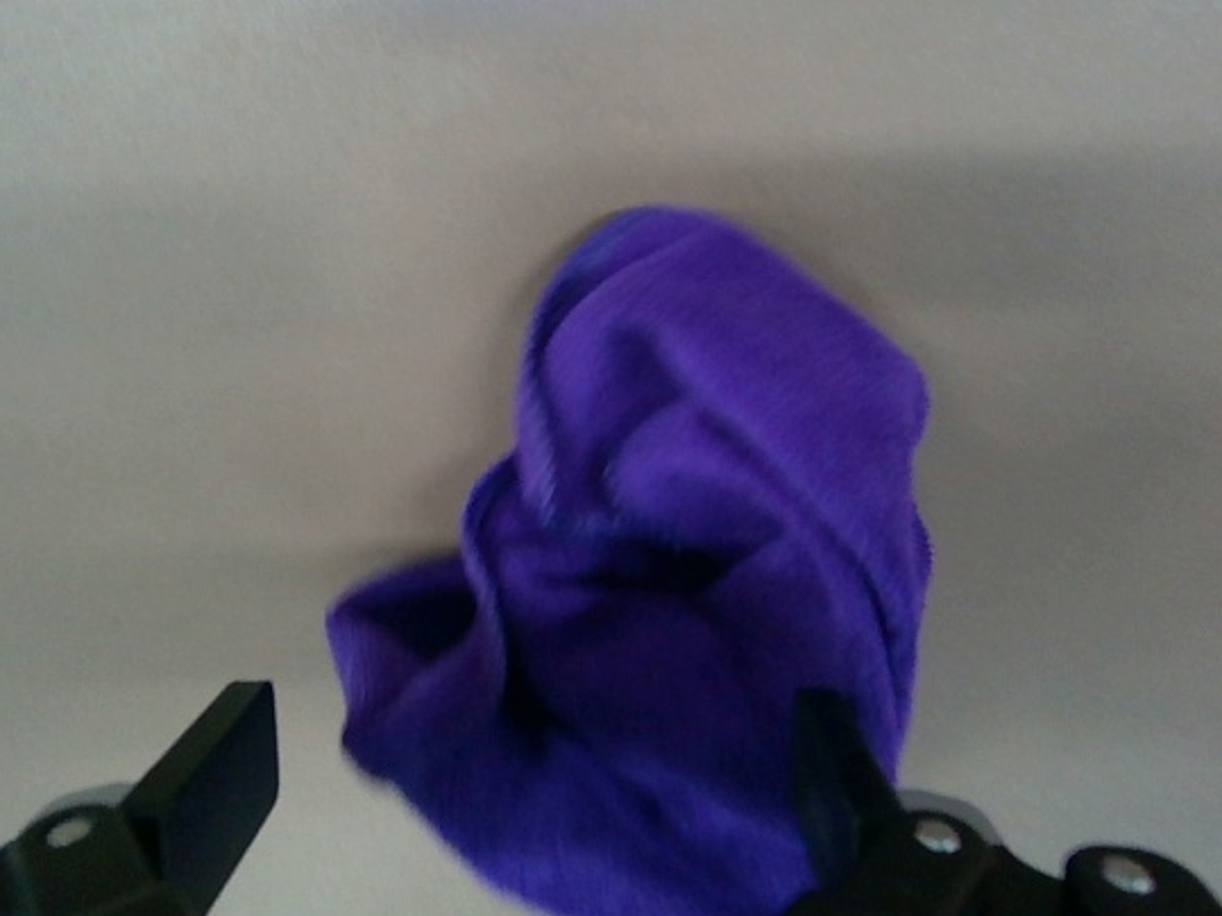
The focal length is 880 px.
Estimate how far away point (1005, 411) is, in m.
0.190
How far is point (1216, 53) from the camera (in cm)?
16.6
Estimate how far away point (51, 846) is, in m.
0.101
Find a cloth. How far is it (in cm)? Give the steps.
Pixel: (694, 543)
Opposite edges: (487, 875), (863, 319)
Size in the image = √((863 - 487)² + (875 - 319)²) = 671 px
Actual size ≈ 12.1 cm
Depth = focal length · actual size / size in the image = 880 · 12.1 / 671 = 15.9 cm
